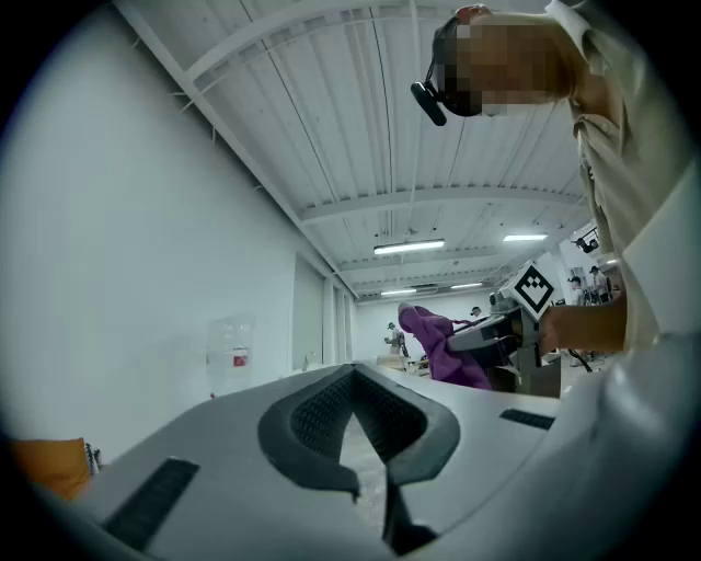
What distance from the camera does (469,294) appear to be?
181.54 inches

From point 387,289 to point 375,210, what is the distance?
10.033ft

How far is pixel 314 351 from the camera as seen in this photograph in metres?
2.823

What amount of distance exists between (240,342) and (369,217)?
232.7 cm

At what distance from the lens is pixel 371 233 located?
2.891 meters

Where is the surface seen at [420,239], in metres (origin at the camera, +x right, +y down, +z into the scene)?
(1.395, -0.815, 3.039)

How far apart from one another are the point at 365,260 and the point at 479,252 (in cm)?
275.8

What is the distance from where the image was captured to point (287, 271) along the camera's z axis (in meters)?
2.130

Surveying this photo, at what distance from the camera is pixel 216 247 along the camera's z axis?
43.03 inches

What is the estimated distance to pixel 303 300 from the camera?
274.9 centimetres

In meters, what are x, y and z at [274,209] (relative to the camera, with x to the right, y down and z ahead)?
(-0.978, -0.935, 1.964)

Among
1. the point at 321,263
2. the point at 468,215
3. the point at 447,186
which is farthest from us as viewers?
the point at 321,263

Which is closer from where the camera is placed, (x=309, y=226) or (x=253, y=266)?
(x=253, y=266)

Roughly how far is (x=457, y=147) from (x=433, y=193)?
633mm

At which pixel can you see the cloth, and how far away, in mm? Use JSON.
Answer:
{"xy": [438, 345], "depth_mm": 222}

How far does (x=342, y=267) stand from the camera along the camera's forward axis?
392.0 cm

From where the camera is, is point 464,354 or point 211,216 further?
point 211,216

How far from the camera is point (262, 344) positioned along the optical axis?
1.449 m
